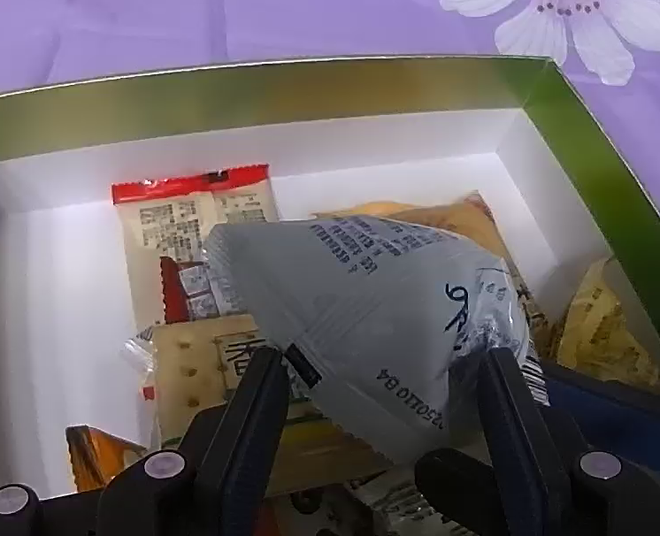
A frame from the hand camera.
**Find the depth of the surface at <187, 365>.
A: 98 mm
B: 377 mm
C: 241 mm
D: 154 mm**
D

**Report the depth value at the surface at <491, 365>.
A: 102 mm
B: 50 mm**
A

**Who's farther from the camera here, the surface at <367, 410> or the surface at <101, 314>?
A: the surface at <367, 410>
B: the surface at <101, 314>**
B

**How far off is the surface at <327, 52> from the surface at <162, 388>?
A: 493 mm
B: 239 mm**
B

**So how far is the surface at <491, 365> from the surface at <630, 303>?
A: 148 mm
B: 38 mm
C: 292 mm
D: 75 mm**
A

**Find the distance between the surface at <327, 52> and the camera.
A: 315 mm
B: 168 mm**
A

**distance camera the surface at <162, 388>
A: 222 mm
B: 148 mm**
B

